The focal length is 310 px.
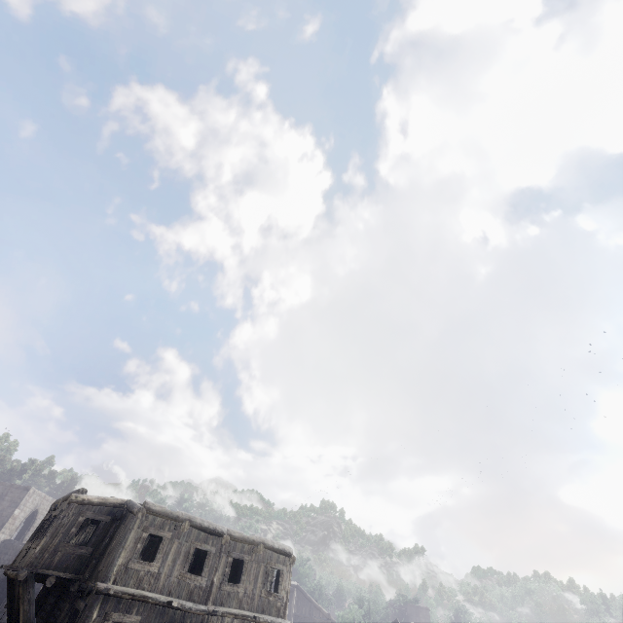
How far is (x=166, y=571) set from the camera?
1338 centimetres

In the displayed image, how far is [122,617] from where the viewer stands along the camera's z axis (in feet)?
38.5

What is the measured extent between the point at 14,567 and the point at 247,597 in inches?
383

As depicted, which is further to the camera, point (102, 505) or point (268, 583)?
point (268, 583)

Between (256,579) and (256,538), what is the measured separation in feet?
5.47

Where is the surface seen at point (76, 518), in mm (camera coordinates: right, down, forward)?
(-10477, 9219, 13883)

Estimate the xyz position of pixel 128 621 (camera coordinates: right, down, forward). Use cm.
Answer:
(-692, 1175, 1180)

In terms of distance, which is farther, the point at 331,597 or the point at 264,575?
the point at 331,597

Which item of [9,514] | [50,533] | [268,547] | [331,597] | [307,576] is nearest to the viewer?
[50,533]

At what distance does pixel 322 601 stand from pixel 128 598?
5601 centimetres

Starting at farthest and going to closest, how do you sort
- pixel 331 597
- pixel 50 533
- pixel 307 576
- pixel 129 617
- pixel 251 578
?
1. pixel 307 576
2. pixel 331 597
3. pixel 251 578
4. pixel 50 533
5. pixel 129 617

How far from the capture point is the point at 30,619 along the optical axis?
460 inches

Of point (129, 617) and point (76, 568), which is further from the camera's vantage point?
point (76, 568)

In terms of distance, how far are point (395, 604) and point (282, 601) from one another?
64.5m

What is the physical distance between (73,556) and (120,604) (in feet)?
10.6

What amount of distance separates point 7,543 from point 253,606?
3361cm

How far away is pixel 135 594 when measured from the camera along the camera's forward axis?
12.3 metres

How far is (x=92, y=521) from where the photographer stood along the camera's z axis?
56.3ft

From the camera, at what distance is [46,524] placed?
14.9 metres

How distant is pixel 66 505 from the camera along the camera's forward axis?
13.9 meters

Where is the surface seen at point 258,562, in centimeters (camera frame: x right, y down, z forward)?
(-274, 1293, 1606)

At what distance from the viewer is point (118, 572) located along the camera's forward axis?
12.3m

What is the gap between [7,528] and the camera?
31.8 metres
